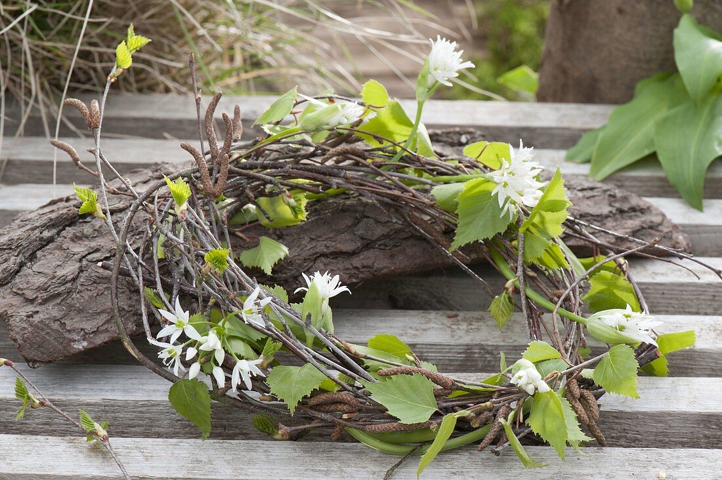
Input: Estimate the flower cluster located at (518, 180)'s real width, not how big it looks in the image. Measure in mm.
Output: 44 millimetres wide.
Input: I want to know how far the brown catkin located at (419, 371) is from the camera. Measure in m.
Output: The camera is 0.554 metres from the brown catkin located at (419, 371).
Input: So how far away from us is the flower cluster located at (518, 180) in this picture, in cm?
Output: I'd estimate 59.9 centimetres.
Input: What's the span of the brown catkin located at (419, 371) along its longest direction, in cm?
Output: It's about 4.1 centimetres long.
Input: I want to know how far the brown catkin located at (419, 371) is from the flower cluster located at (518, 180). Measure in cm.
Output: Straight line: 12.8 centimetres.
